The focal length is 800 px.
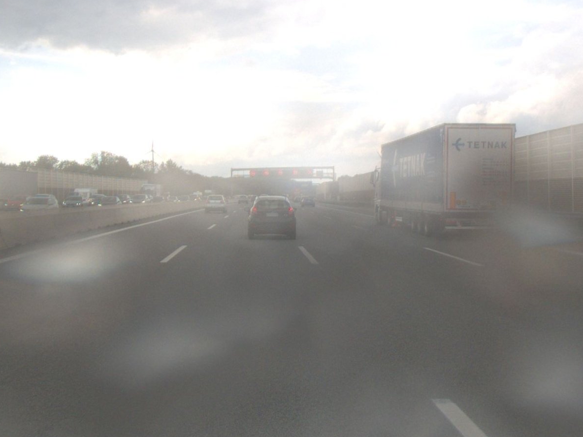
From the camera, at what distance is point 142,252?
21.0m

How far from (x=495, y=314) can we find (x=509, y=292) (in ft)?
8.49

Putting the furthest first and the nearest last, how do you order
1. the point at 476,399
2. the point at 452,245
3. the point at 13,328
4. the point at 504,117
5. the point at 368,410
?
1. the point at 504,117
2. the point at 452,245
3. the point at 13,328
4. the point at 476,399
5. the point at 368,410

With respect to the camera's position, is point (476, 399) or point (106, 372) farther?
point (106, 372)

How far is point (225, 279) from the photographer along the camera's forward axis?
14451 millimetres

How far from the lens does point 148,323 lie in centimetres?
956

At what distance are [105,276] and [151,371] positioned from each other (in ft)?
26.8

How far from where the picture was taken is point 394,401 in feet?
19.7

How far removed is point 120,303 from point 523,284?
7.04m

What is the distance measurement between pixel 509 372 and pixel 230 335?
3.14 meters

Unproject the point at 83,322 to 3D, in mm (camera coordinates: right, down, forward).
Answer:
(-2510, 1189, 9576)

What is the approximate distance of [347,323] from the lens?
31.8 ft

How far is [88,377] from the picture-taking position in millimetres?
6708

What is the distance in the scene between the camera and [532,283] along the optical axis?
14.1m

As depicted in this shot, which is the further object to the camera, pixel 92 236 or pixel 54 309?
pixel 92 236

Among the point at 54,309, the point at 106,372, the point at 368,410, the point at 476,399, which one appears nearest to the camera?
the point at 368,410

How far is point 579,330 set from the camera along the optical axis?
9184 mm

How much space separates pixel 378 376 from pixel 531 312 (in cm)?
451

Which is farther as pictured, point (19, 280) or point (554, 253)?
point (554, 253)

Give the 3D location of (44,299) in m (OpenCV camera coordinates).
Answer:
(-3.61, 1.13, 11.59)

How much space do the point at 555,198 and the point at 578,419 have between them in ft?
158

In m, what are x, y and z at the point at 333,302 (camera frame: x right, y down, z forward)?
(0.58, 1.13, 11.27)

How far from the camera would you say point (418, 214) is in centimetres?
3308
